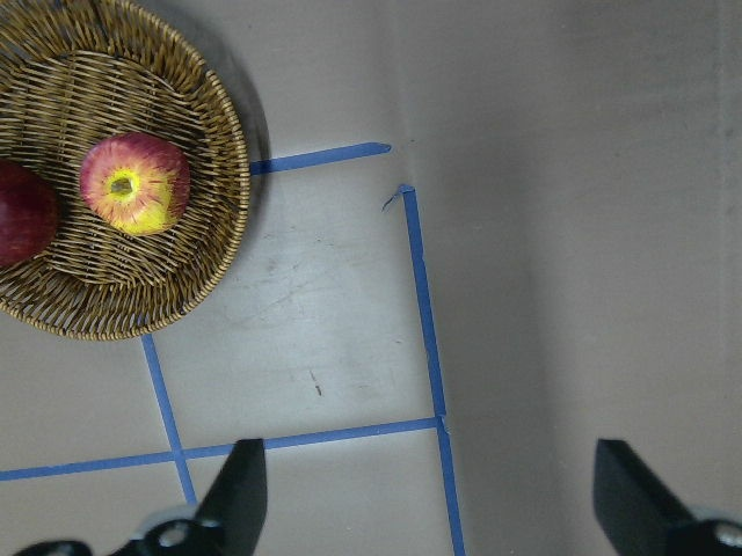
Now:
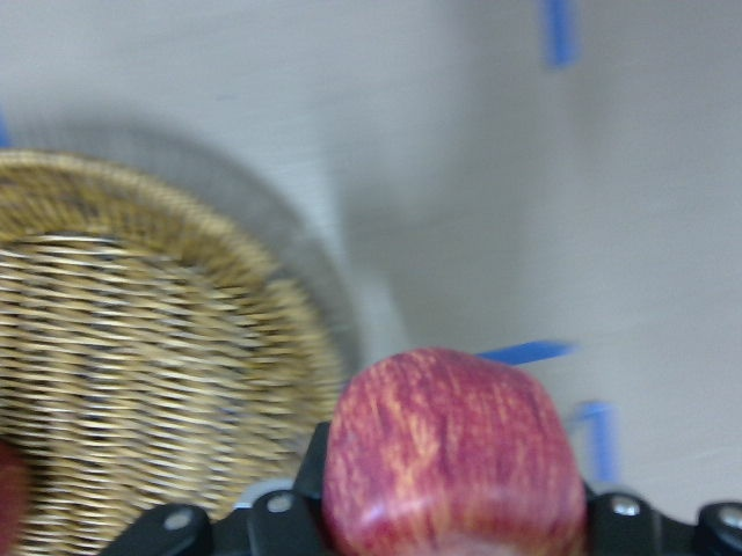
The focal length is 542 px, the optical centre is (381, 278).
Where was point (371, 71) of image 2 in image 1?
out of view
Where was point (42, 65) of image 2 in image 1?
out of view
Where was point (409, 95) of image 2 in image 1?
out of view
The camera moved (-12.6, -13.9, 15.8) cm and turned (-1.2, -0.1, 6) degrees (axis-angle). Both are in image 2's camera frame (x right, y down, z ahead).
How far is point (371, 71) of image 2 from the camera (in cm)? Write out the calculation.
In image 1: out of view, so can't triangulate
Estimated depth ≈ 21.3 cm
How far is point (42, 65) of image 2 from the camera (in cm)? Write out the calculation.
In image 1: out of view, so can't triangulate
Estimated depth ≈ 21.5 cm
